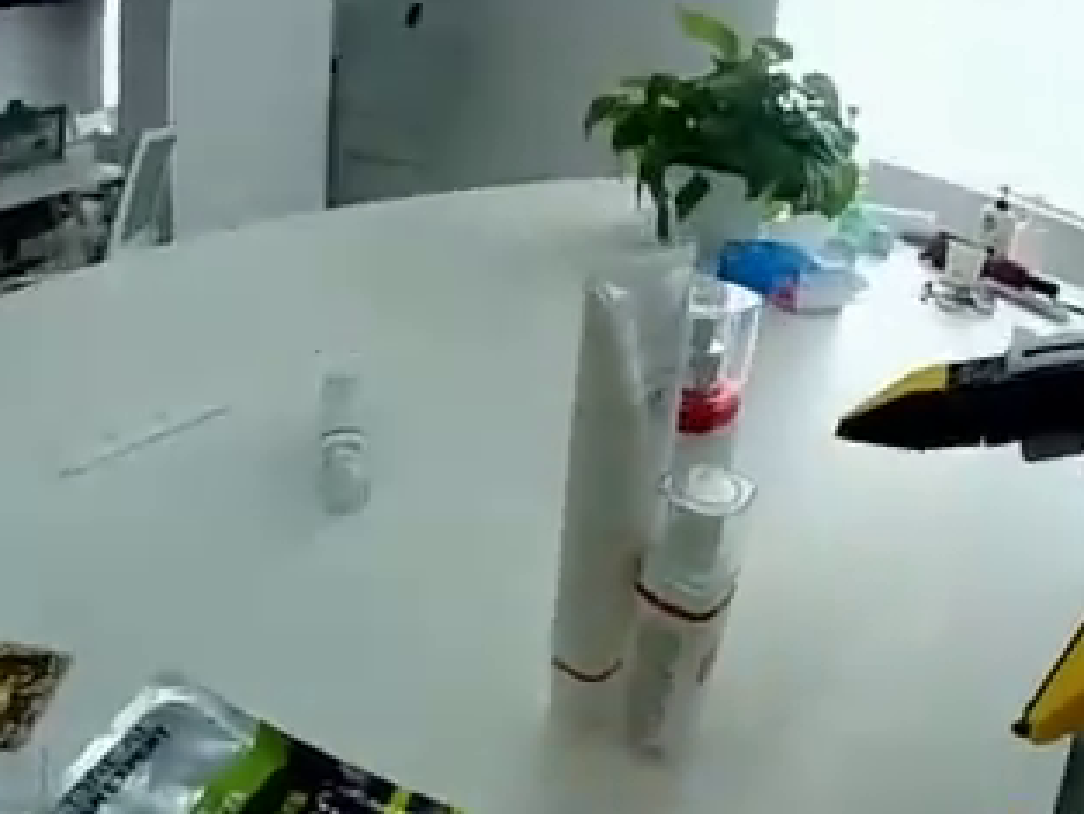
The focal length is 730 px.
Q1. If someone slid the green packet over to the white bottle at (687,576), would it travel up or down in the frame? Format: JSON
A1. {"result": "up"}

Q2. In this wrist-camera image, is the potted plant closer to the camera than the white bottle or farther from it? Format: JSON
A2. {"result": "farther"}

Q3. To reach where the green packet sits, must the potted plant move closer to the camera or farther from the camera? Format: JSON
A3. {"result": "closer"}

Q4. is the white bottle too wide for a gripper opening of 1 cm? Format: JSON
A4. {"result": true}

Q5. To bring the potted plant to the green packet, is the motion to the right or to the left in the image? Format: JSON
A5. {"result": "left"}

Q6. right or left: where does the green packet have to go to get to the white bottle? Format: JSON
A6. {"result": "right"}

